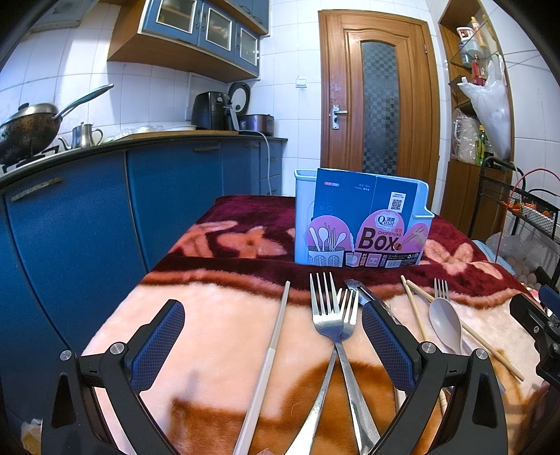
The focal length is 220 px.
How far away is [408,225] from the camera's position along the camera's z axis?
0.744 ft

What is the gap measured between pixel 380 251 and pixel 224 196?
43.2 cm

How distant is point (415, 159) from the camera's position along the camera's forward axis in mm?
1185

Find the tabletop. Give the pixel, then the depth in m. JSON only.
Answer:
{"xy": [217, 354], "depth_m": 0.144}

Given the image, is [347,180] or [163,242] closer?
[347,180]

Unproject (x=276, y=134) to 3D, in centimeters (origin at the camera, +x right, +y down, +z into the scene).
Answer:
(0.9, -79.5, 150.8)

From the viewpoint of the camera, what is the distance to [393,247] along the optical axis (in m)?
0.239

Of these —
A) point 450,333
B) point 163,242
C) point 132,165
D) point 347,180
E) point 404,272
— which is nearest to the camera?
point 450,333

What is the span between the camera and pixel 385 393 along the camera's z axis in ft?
0.347

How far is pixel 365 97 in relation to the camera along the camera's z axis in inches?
45.06

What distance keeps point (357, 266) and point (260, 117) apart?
4.403 feet

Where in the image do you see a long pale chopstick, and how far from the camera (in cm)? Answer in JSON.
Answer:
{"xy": [271, 350], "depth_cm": 14.6}

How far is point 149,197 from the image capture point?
1.908 feet

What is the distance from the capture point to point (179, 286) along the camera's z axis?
0.217m

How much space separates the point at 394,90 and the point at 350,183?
146.3 cm

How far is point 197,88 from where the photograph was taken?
116.7cm

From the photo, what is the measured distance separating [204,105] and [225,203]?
881mm

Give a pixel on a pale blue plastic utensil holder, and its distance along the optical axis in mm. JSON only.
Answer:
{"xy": [302, 217], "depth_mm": 247}

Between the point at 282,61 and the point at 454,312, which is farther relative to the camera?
the point at 282,61

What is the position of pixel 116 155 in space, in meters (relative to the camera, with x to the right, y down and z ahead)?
(-0.432, -0.227, 0.435)

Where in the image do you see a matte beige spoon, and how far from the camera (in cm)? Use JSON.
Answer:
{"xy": [445, 324], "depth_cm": 14.4}
